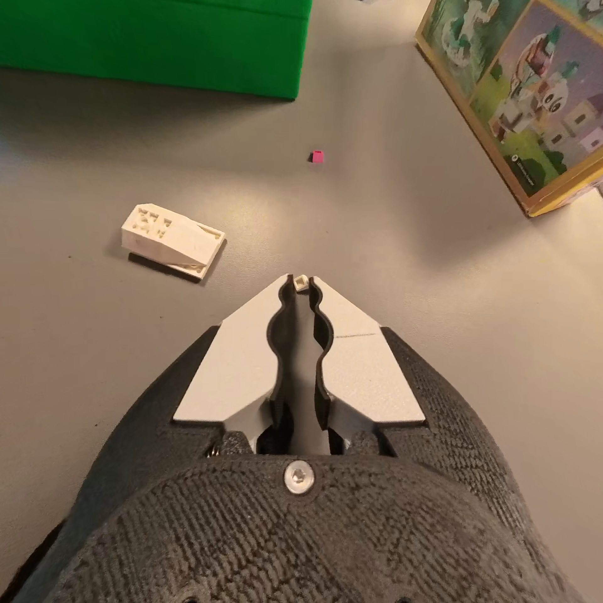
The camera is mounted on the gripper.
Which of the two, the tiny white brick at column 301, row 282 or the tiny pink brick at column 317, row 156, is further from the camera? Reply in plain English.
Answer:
The tiny pink brick is further away.
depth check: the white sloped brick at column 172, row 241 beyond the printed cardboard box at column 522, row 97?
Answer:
no
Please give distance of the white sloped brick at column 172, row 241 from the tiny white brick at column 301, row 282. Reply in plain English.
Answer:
About 76 millimetres apart.
